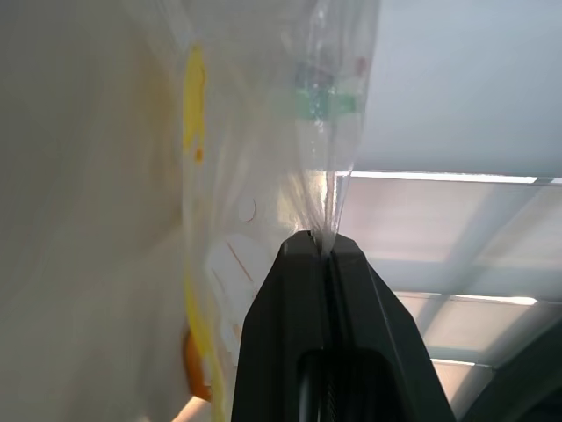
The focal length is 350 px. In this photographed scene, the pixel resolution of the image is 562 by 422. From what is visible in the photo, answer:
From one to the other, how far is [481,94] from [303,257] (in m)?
0.911

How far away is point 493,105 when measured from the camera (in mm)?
822

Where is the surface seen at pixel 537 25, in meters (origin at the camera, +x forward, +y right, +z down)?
(0.752, 0.561, -0.414)

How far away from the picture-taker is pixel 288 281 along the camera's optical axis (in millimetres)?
71

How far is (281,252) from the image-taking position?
7.5 cm

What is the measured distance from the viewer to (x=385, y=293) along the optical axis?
0.068 m

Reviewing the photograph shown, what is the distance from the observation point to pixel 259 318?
6.5 cm

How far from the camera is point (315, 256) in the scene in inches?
3.03

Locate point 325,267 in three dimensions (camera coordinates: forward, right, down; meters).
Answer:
(0.077, 0.010, 0.012)

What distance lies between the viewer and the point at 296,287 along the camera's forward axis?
0.228 feet

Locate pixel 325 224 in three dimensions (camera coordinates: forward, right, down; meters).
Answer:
(0.082, 0.010, 0.002)

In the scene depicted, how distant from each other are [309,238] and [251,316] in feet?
0.078

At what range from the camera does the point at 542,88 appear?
31.91 inches

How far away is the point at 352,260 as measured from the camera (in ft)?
0.254
